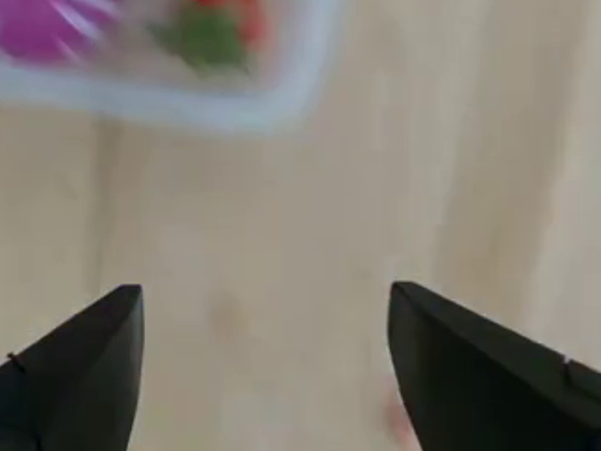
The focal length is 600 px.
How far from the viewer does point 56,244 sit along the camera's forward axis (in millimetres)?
219

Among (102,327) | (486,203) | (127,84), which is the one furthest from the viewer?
(486,203)

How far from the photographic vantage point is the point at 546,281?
28.6 cm

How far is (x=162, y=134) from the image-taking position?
222 millimetres

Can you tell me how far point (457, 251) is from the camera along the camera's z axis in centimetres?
26.9

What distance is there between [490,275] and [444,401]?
0.20m

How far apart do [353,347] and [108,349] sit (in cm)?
20.2

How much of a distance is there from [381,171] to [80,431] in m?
0.20

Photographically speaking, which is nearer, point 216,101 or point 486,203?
point 216,101

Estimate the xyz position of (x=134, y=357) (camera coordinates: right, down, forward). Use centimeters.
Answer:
(-2.6, 2.1, 9.3)

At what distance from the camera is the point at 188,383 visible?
9.97 inches

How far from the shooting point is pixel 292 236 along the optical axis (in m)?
0.25

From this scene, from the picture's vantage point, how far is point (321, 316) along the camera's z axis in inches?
10.36

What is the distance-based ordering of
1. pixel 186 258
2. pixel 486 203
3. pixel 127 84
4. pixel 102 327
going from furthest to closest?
pixel 486 203
pixel 186 258
pixel 127 84
pixel 102 327

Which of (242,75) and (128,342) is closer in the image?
(128,342)

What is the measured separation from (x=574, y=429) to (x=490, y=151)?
0.693 feet

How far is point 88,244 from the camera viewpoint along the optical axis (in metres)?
0.22

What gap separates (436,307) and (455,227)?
0.17 meters

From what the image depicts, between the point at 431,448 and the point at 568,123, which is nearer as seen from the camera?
the point at 431,448

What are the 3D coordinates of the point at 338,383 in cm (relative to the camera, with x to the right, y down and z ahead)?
(1.6, 6.9, 27.3)

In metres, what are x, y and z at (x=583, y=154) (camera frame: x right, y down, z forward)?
(0.119, -0.030, 0.275)

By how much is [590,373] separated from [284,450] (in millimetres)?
217

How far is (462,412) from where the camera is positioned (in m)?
0.08
